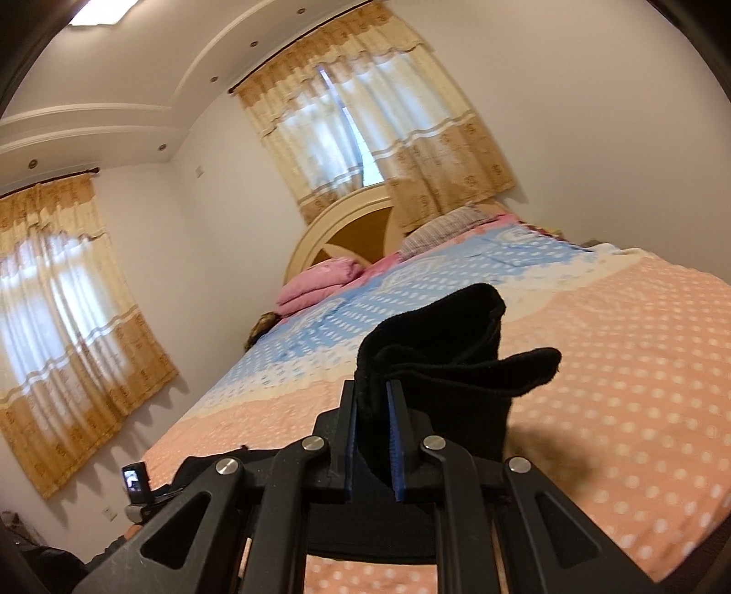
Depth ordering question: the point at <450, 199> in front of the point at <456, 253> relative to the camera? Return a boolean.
False
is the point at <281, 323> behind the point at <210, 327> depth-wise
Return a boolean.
False
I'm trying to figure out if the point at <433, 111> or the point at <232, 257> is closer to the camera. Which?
The point at <433, 111>.
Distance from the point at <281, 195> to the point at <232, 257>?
Approximately 2.6 feet.
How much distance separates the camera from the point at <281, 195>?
Approximately 6.8 feet.
